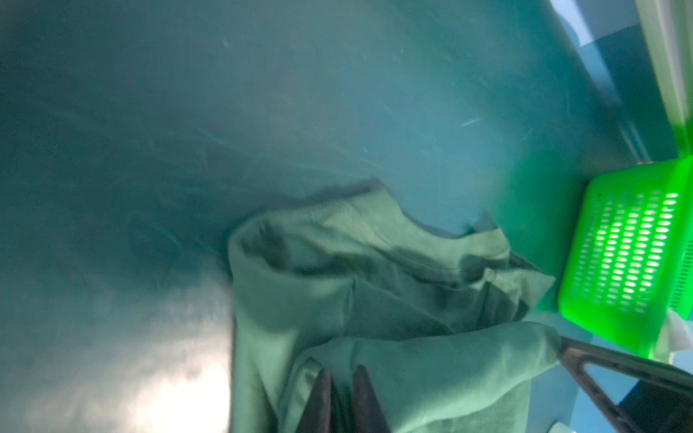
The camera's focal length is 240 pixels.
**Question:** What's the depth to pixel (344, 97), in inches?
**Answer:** about 5in

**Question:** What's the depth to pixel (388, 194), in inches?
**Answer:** about 6in

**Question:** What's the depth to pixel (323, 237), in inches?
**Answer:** about 5in

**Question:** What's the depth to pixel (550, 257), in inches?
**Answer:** about 12in

